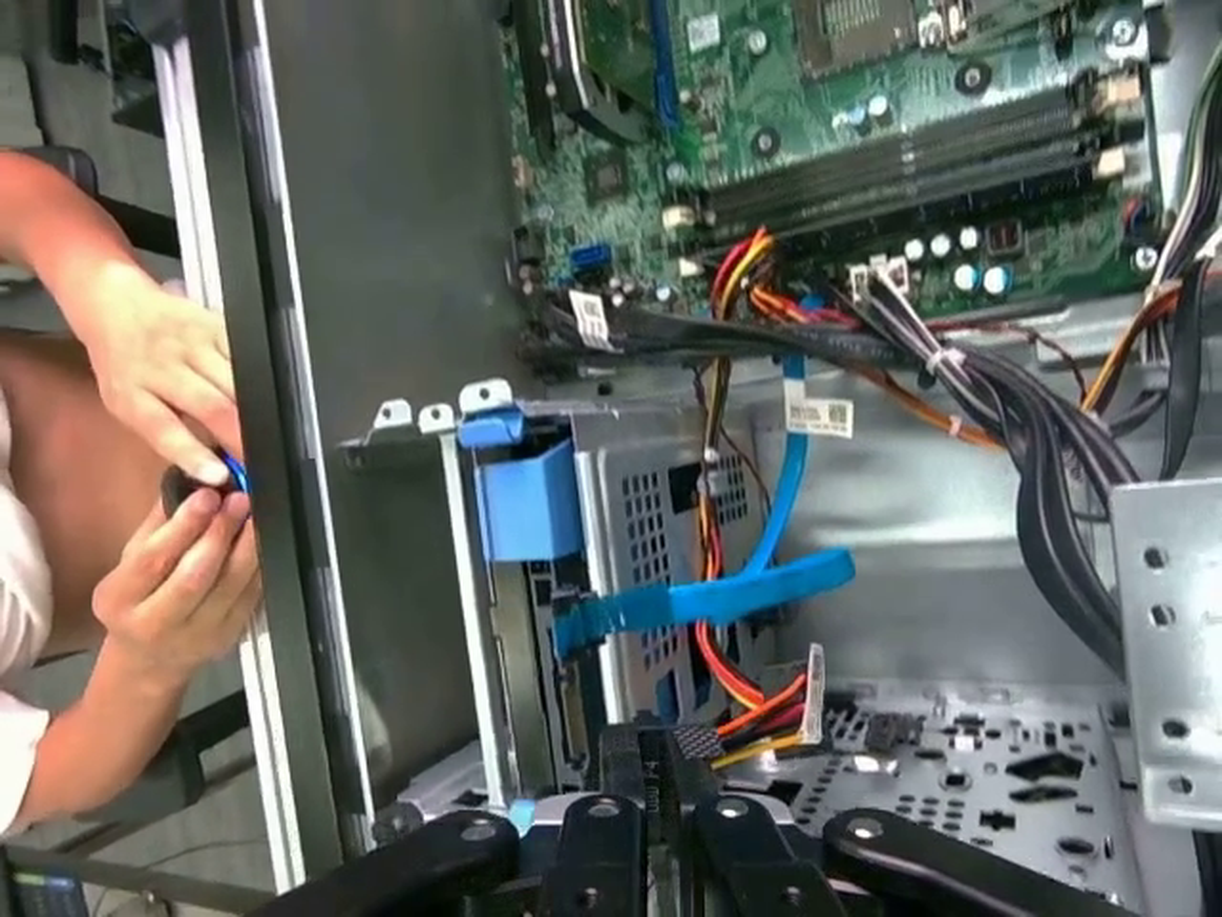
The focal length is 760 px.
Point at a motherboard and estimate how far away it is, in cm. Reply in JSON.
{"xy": [957, 142], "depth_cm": 25.7}
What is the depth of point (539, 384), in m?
0.356
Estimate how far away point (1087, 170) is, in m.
0.232
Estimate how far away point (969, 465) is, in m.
0.287
